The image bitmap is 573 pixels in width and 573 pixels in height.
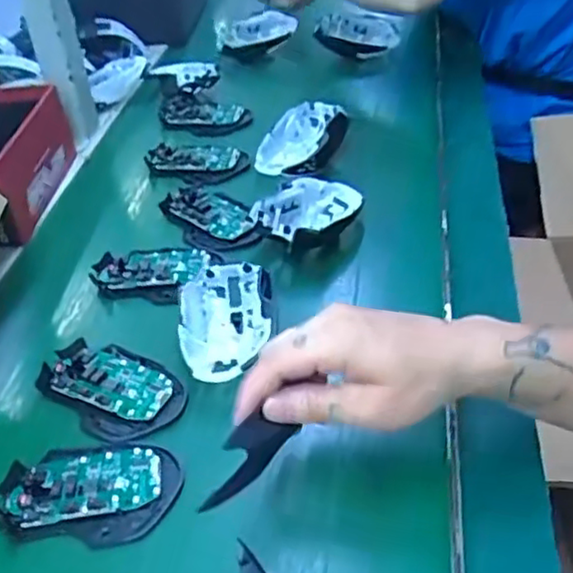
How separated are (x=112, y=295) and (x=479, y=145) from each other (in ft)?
1.254

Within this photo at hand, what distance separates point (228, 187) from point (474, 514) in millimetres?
408

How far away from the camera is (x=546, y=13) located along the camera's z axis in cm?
90.8

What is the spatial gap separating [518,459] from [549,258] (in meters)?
0.459

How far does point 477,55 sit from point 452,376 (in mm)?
700

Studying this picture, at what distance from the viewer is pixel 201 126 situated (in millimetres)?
792

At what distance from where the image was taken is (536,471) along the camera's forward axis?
41.9 cm

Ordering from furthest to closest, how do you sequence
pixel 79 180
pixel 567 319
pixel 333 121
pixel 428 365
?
pixel 567 319 → pixel 79 180 → pixel 333 121 → pixel 428 365

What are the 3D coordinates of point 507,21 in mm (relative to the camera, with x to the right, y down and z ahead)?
(278, -337, 886)

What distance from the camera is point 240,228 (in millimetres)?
616

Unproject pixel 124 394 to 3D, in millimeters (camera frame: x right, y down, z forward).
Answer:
(-118, 78, 466)

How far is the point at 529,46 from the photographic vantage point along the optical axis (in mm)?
940

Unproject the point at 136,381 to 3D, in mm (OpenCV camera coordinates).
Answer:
(-111, 70, 475)

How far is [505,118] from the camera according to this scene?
3.155ft

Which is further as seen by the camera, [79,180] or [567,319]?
[567,319]

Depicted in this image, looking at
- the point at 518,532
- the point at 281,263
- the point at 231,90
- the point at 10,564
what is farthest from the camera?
the point at 231,90

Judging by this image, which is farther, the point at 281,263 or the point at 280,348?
the point at 281,263

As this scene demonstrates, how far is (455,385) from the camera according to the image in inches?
14.41

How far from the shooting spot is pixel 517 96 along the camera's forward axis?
0.989 m

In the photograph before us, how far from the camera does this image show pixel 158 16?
1008 millimetres

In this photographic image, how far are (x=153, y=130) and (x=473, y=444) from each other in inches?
26.24

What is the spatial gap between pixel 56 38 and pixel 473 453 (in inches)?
23.78

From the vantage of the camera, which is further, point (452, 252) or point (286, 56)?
point (286, 56)
